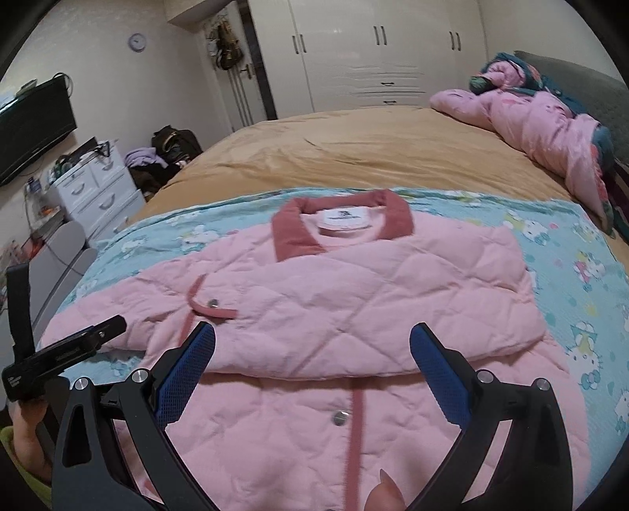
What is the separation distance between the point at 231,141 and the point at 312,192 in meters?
0.982

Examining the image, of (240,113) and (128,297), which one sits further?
(240,113)

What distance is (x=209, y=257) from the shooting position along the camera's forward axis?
385mm

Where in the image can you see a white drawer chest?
[98,197]

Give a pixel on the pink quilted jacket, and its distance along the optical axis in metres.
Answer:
[354, 299], 0.236 metres

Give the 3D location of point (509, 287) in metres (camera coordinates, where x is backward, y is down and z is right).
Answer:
(-0.227, 0.036, 0.247)

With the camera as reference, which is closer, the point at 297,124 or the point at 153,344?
the point at 153,344

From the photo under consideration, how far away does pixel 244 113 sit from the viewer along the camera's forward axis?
8.519 feet

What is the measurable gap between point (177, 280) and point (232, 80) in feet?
9.989

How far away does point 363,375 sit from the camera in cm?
19.4

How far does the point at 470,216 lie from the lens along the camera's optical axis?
385 mm

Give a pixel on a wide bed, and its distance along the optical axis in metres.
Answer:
[354,146], 0.752 metres

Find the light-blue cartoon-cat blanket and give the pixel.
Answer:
[582, 283]

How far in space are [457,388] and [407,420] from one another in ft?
0.488

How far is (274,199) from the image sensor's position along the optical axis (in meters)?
0.521

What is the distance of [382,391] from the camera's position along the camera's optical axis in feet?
0.643

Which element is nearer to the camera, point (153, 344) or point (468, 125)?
point (153, 344)

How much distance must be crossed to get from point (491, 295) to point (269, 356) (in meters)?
0.255

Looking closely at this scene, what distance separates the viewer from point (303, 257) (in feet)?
1.012

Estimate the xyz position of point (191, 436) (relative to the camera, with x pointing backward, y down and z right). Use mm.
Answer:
(-173, 181, -124)

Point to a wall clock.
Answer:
(137, 41)

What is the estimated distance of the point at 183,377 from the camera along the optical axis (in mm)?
76
